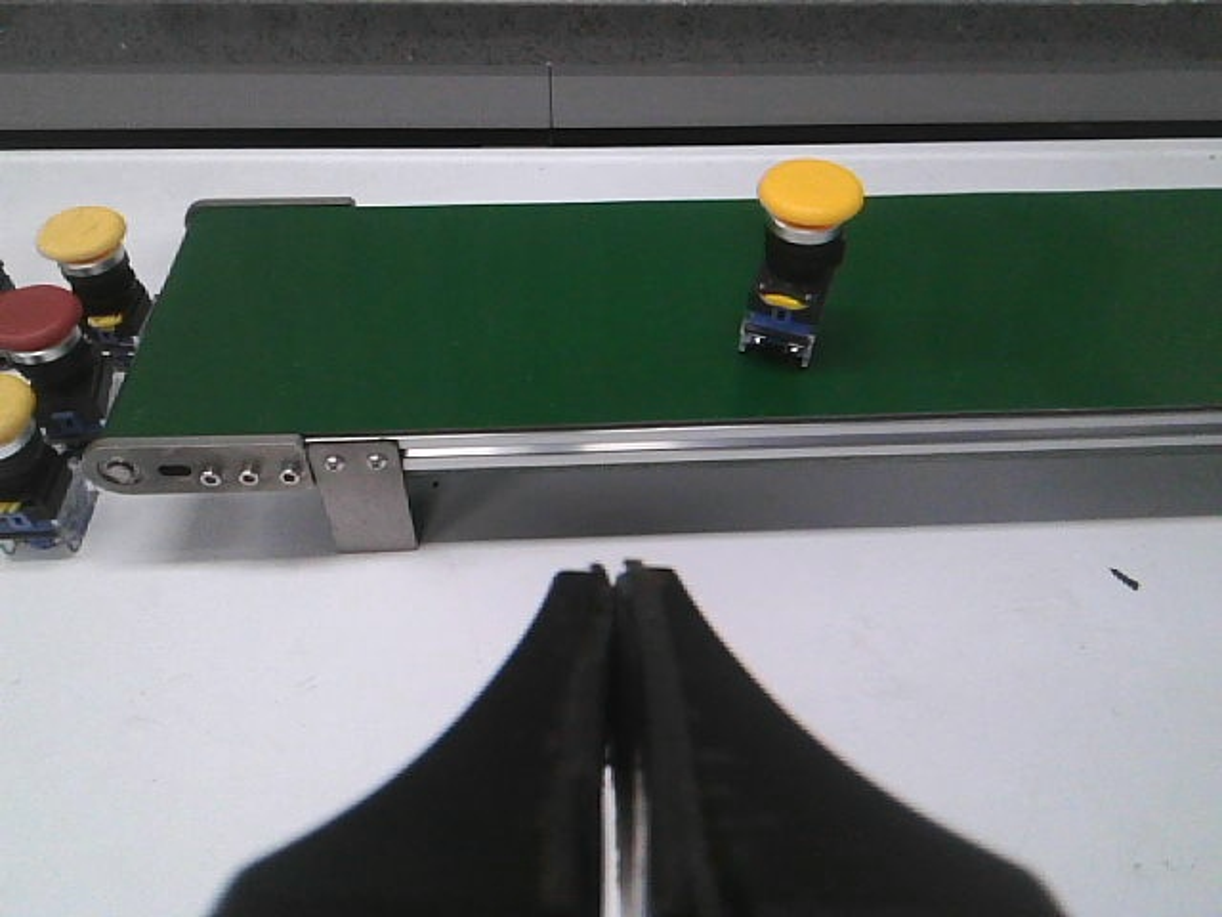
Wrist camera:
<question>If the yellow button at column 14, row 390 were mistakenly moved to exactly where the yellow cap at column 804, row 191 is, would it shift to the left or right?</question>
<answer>Right.</answer>
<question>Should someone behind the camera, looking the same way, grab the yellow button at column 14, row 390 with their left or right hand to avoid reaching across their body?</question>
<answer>Left.</answer>
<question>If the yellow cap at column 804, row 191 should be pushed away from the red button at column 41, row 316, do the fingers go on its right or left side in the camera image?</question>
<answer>Left.</answer>
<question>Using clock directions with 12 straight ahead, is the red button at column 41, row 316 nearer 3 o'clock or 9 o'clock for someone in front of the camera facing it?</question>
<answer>3 o'clock.</answer>
